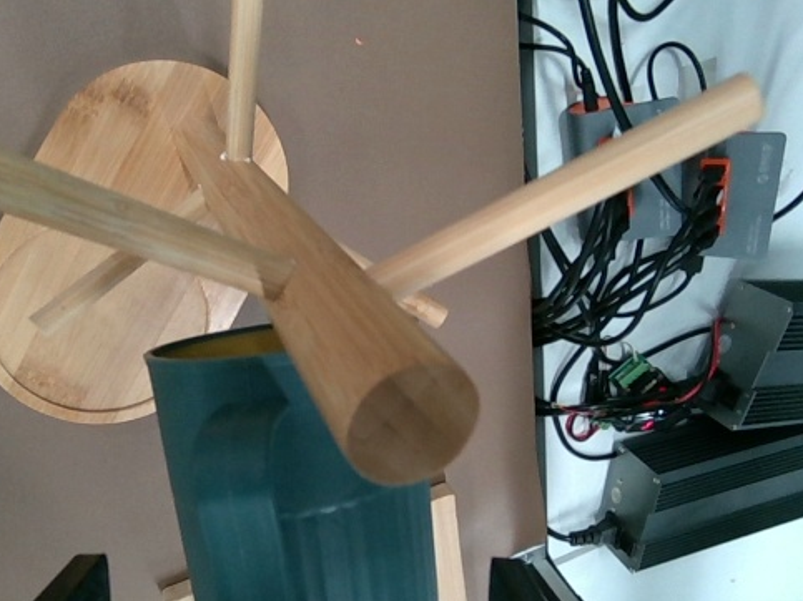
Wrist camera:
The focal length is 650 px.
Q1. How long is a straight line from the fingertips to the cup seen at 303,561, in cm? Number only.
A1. 1.4

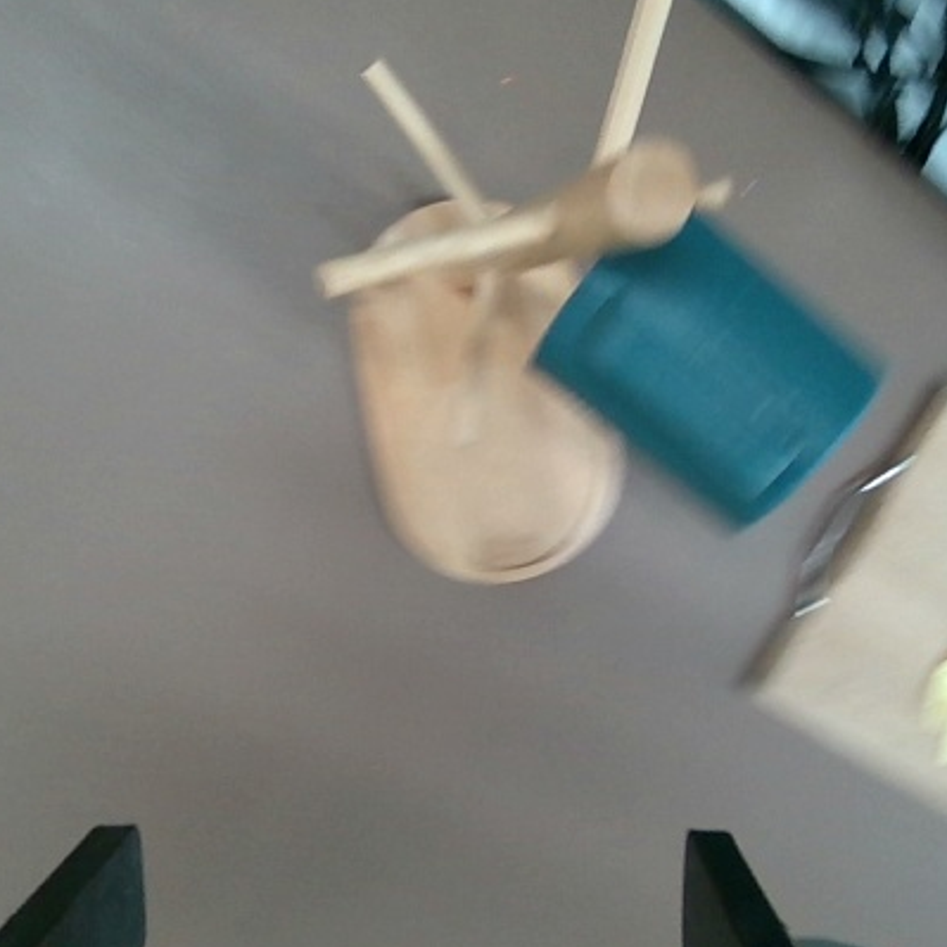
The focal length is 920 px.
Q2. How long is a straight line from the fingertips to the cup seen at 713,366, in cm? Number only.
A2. 18.1

